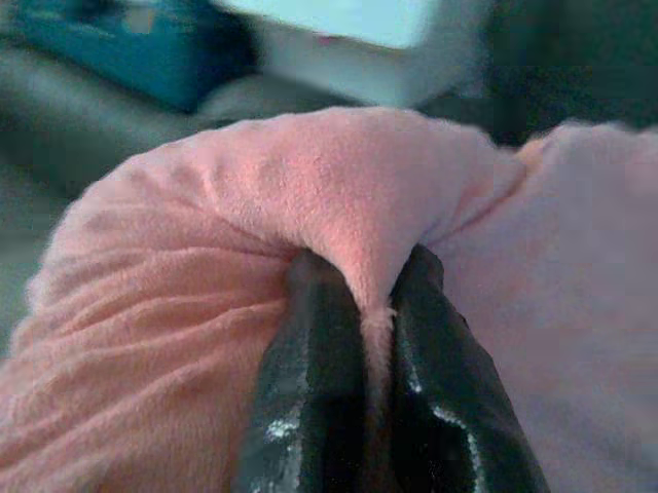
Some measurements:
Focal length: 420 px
By my estimate, the point at (x=300, y=269) is 8.6 cm from the camera.
The nearer to the camera, of the point at (x=155, y=195) and the point at (x=43, y=61), is the point at (x=155, y=195).
As for the point at (x=390, y=217) and the point at (x=458, y=180), the farther away is the point at (x=458, y=180).
Checking the point at (x=92, y=466) against the point at (x=197, y=354), the one with less depth is the point at (x=92, y=466).
The direct distance between the point at (x=390, y=217) and the point at (x=197, y=354) works out to 4.9 cm.
The Euclidean distance from the point at (x=458, y=180) to the point at (x=155, y=195) measures 8.4 cm.
